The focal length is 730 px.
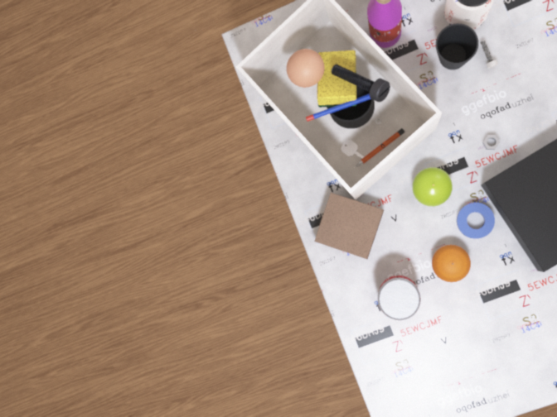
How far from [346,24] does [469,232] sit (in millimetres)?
438

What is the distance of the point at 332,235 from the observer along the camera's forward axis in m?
1.35

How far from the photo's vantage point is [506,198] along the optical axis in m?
1.29

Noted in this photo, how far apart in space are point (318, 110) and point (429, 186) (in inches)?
10.43

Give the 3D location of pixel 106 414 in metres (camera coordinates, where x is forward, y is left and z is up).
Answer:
(2.128, 0.509, -0.610)

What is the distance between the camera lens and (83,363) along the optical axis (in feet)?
7.04

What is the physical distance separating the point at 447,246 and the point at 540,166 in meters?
0.21

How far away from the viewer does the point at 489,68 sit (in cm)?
136.2

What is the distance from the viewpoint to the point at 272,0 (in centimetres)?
211.1

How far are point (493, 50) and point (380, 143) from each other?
0.27m

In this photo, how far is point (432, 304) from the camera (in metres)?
1.36

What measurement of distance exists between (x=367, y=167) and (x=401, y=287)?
0.25 metres

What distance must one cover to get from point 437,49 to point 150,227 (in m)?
1.12

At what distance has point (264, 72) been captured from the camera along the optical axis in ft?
4.56

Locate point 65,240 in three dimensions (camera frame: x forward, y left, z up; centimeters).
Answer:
(217.4, 64.4, -9.7)

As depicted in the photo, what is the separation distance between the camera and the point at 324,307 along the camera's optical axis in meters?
2.04

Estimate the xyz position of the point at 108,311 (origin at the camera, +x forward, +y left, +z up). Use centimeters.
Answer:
(214.2, 50.5, -30.7)

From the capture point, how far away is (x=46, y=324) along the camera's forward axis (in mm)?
2171
